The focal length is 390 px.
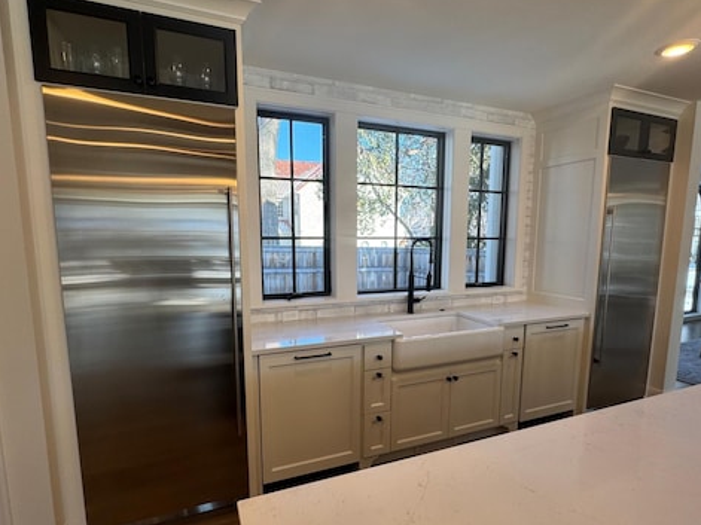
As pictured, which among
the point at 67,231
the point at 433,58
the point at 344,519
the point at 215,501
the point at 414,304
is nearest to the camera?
the point at 344,519

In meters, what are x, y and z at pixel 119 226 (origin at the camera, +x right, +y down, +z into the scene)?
(-0.98, -0.14, 1.71)

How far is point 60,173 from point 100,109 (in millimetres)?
307

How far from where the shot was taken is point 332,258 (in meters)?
2.85

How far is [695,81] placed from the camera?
105 inches

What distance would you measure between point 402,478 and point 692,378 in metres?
4.70

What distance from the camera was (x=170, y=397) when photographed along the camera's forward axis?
183 cm

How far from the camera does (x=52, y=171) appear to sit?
63.4 inches

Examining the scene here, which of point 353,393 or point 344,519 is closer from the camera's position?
point 344,519

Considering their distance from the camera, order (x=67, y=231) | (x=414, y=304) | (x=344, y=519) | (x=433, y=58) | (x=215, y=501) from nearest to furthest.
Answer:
(x=344, y=519) → (x=67, y=231) → (x=215, y=501) → (x=433, y=58) → (x=414, y=304)

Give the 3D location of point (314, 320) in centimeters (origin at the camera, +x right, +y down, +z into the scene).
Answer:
(-25, 41, 273)

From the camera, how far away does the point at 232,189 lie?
1864 millimetres

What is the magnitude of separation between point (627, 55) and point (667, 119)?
1.18 m

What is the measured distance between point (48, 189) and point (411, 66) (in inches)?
79.4

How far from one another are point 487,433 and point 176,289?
91.1 inches

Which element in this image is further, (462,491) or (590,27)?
(590,27)

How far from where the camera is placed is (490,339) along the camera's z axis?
2.57 m

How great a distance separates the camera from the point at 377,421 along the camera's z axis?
2.31 meters

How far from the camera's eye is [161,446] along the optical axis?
182 centimetres

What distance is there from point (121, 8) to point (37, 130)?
24.0 inches

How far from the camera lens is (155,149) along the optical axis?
1749mm

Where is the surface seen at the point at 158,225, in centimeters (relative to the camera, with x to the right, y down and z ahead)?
(-84, -16, 176)

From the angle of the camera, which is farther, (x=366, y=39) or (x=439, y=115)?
(x=439, y=115)
